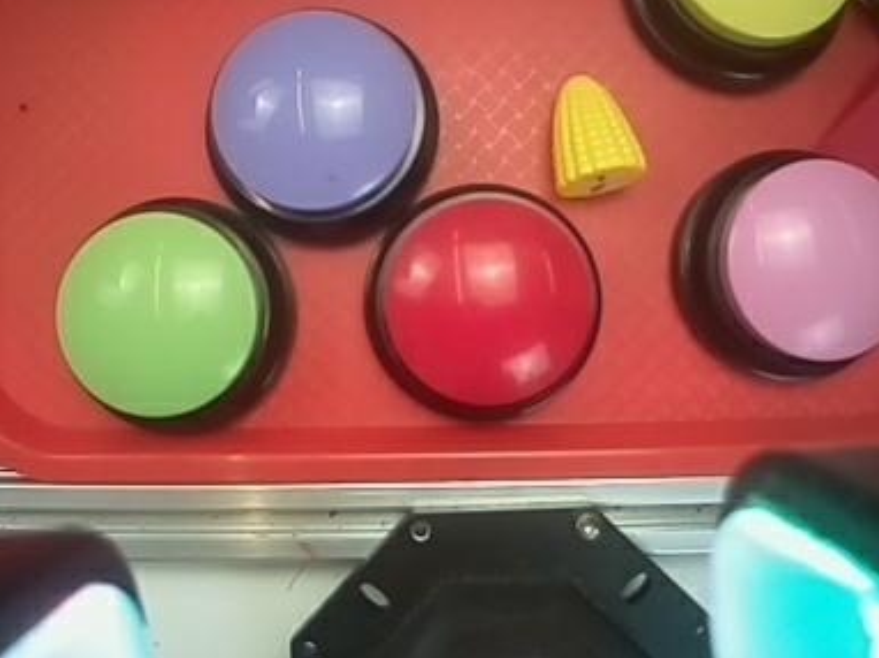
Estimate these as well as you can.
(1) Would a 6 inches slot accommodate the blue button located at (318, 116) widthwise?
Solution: Yes
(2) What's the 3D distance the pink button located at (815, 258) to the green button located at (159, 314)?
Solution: ~9.0 inches
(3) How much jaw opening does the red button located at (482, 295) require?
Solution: ~3.1 inches
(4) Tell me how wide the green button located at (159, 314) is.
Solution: ~2.9 inches
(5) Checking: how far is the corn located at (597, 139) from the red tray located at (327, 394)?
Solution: ~5.4 inches
